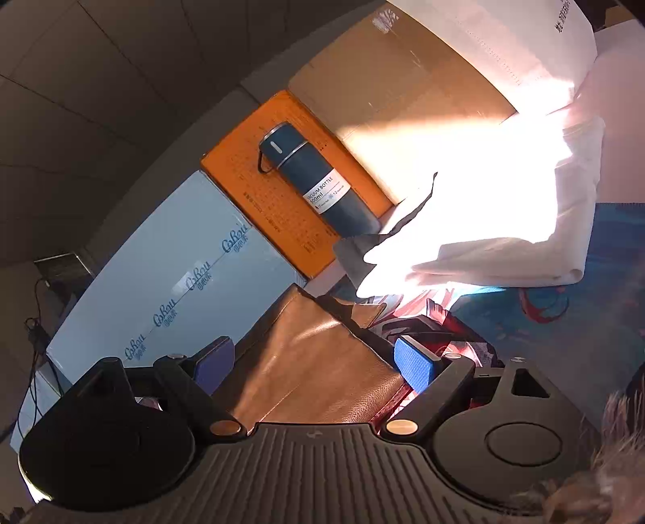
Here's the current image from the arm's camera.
Guess how far the spot at (322,147) is from the lens. Give it in centimeters. Answer: 46.2 centimetres
Could you estimate how far the spot at (201,308) is from the camera in centimeters? Answer: 46.5 centimetres
camera to the spot at (177,193) distance pls
Give it in centimeters. Answer: 45.1 centimetres
what depth is the spot at (374,192) at
Give it in centimeters. Answer: 48.3 centimetres
Estimate how far from the lens the spot at (134,295) is. Give it in centimeters. Answer: 43.5 centimetres
